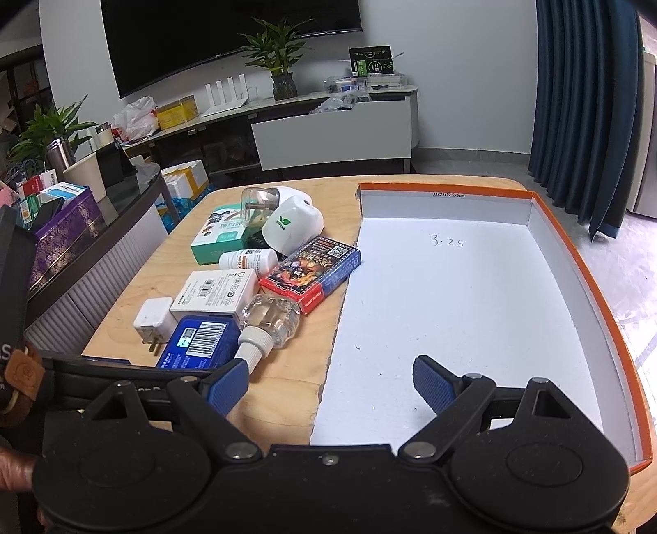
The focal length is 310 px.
### Let me know the depth of the long cabinet at (329, 132). Report lengths in mm.
From the lens, the long cabinet at (329, 132) is about 1036 mm away.

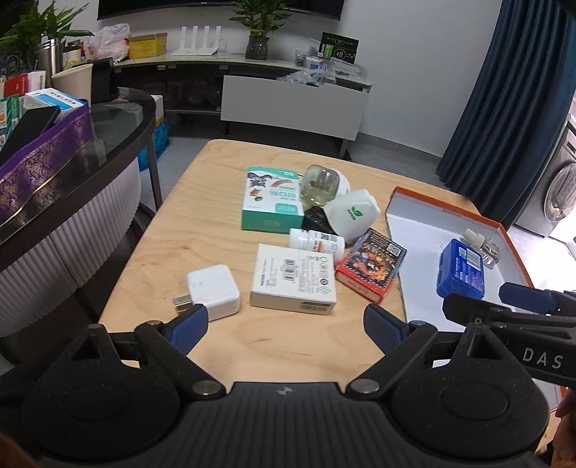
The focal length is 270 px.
### Let me know the depth of the surface at (142, 412). Report lengths in mm.
From the lens, the surface at (142, 412) is about 45 mm away.

